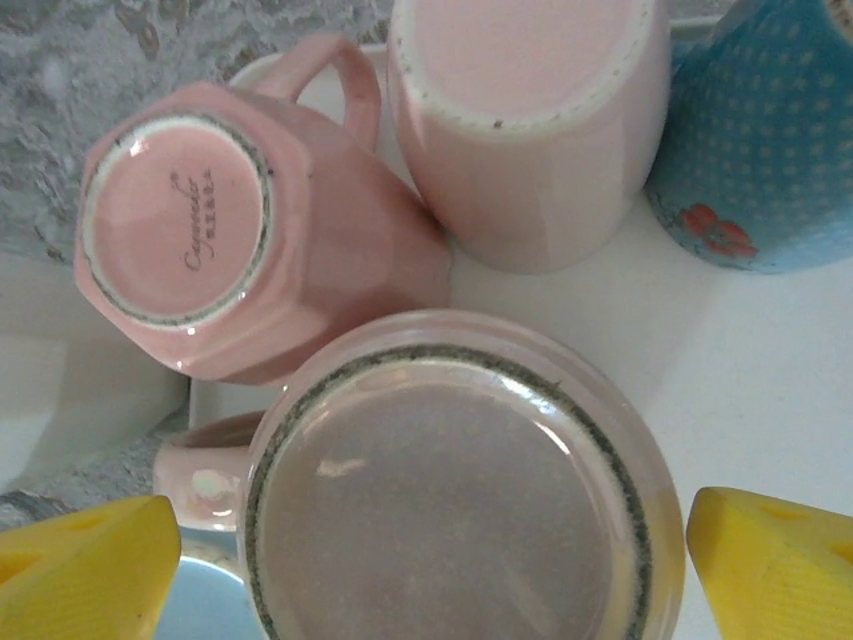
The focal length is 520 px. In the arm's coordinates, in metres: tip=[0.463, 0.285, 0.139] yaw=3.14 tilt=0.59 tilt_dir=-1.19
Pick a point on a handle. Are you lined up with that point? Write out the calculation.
Handle: pixel (203, 463)
Where the gripper would land: (434, 517)
Offset right in the image: about -0.061 m
Offset up in the image: about 0.006 m
Image right, in the arm's axes = (cos(yaw), sin(yaw)) = (cos(3.14), sin(3.14)) = (-1.000, 0.002)
Image up, in the arm's axes = (-sin(yaw), cos(yaw)) = (-0.002, -1.000)
Move = offset right * image right + offset up * image up = -0.061 * (-1.000, 0.002) + 0.006 * (-0.002, -1.000) = (0.061, -0.006) m
New position = tip + move = (0.463, 0.285) + (0.061, -0.006) = (0.524, 0.279) m
Distance to move = sqrt(0.061^2 + (-0.006)^2) = 0.061 m
Lined up (within 0.02 m)? 0.061 >= 0.02, so no
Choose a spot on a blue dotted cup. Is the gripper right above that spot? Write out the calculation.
Blue dotted cup: pixel (751, 186)
Where the gripper would land: (434, 517)
Offset right in the image: about 0.072 m
Offset up in the image: about 0.071 m
Image right, in the arm's axes = (cos(yaw), sin(yaw)) = (cos(3.14), sin(3.14)) = (-1.000, 0.002)
Image up, in the arm's axes = (-sin(yaw), cos(yaw)) = (-0.002, -1.000)
Move = offset right * image right + offset up * image up = 0.072 * (-1.000, 0.002) + 0.071 * (-0.002, -1.000) = (-0.072, -0.071) m
New position = tip + move = (0.463, 0.285) + (-0.072, -0.071) = (0.391, 0.214) m
Distance to move = sqrt((-0.072)^2 + (-0.071)^2) = 0.101 m
Lined up (within 0.02 m)? 0.101 >= 0.02, so no
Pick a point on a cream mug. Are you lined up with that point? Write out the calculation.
Cream mug: pixel (528, 103)
Where the gripper would land: (434, 517)
Offset right in the image: about 0.019 m
Offset up in the image: about 0.079 m
Image right, in the arm's axes = (cos(yaw), sin(yaw)) = (cos(3.14), sin(3.14)) = (-1.000, 0.002)
Image up, in the arm's axes = (-sin(yaw), cos(yaw)) = (-0.002, -1.000)
Move = offset right * image right + offset up * image up = 0.019 * (-1.000, 0.002) + 0.079 * (-0.002, -1.000) = (-0.019, -0.079) m
New position = tip + move = (0.463, 0.285) + (-0.019, -0.079) = (0.444, 0.206) m
Distance to move = sqrt((-0.019)^2 + (-0.079)^2) = 0.081 m
Lined up (within 0.02 m)? 0.081 >= 0.02, so no
